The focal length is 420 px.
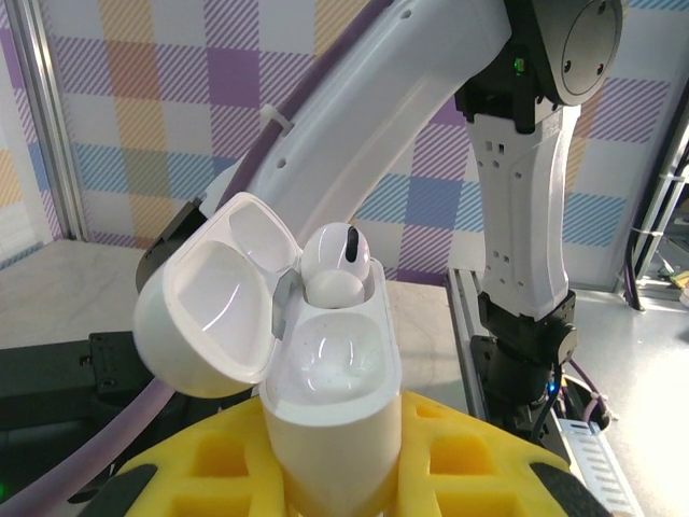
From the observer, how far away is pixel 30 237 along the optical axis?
0.756 metres

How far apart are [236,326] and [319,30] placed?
683 millimetres

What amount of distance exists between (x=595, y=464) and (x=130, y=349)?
1.430 ft

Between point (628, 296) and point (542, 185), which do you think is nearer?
point (542, 185)

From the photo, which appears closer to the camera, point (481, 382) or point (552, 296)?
point (552, 296)

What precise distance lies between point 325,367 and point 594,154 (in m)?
0.743

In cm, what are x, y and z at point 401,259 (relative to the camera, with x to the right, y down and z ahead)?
(11.6, -0.2, 78.4)

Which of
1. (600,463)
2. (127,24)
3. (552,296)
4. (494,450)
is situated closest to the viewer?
(494,450)

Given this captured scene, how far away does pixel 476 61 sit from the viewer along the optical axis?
215 millimetres

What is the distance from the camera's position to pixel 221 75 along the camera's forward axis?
0.693m

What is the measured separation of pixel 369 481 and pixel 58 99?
89.8cm

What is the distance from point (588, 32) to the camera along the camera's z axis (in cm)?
22.6

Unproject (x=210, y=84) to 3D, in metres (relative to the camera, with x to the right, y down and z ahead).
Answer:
(-0.213, -0.292, 0.701)

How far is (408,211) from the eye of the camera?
74.5 cm

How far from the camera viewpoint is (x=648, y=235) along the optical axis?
0.666 metres

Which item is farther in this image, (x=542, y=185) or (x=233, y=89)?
(x=233, y=89)

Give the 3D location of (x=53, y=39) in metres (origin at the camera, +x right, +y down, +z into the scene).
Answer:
(-0.479, -0.370, 0.702)

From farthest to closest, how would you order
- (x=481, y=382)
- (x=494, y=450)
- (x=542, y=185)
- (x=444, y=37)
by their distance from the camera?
(x=481, y=382) > (x=542, y=185) > (x=444, y=37) > (x=494, y=450)

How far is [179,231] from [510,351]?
0.365 metres

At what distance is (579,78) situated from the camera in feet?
0.778

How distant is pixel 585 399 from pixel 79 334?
62.2 cm

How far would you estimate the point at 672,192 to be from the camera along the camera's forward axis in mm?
634

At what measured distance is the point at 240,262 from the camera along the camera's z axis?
77 mm
